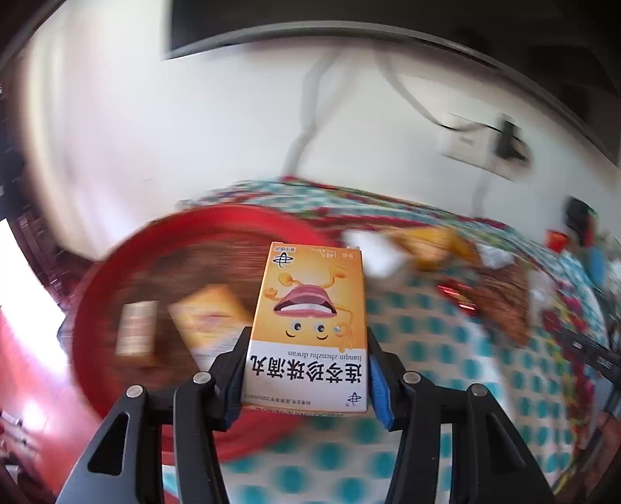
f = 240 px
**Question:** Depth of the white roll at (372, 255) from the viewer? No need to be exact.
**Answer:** 25 centimeters

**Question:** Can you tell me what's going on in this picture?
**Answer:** A black gripper holds up an orange and white box with Chinese writing above a table with a dotted cloth, a round red tray and various small items.

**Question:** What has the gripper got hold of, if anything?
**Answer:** An orange and white box

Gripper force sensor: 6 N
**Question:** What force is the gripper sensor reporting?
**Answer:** 6 N

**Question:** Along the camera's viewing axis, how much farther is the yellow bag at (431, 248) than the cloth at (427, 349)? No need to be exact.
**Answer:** 3 centimeters

